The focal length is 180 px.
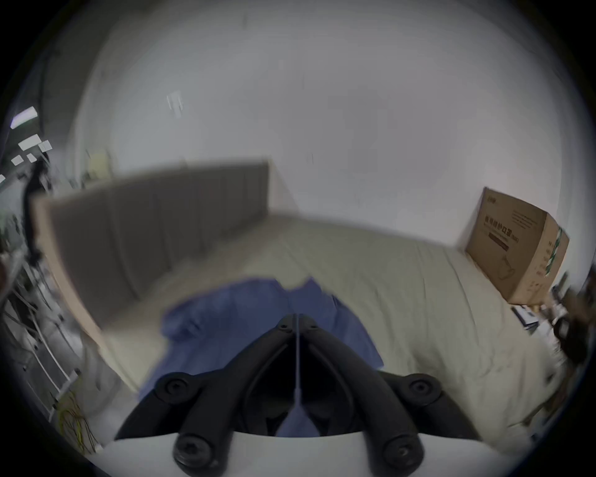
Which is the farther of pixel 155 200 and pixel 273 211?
pixel 273 211

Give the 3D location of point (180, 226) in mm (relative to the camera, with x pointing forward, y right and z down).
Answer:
(507, -396, -42)

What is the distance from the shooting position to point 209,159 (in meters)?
1.218

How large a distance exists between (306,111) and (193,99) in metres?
1.053

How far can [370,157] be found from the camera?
934 millimetres

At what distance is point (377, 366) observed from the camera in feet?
0.941

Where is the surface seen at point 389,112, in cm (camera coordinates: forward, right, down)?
(78.6, 54.6, -76.2)

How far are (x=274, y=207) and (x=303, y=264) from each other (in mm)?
706

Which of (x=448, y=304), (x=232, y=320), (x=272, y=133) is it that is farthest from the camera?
(x=272, y=133)

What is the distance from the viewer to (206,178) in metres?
0.578

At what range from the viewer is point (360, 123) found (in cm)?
86.8

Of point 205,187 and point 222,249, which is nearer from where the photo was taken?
point 205,187

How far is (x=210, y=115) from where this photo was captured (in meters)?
1.070

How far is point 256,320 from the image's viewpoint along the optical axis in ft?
1.241

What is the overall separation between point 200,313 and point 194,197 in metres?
0.399

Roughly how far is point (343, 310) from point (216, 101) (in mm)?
1597

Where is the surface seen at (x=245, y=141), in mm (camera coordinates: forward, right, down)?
(1096, -377, -698)

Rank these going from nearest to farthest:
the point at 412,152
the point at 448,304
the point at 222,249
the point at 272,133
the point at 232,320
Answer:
the point at 232,320 → the point at 448,304 → the point at 222,249 → the point at 412,152 → the point at 272,133

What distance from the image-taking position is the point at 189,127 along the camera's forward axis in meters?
1.144

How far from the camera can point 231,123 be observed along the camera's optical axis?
3.486 ft

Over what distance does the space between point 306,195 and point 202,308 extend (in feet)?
3.105

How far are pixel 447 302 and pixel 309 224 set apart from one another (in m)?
0.792
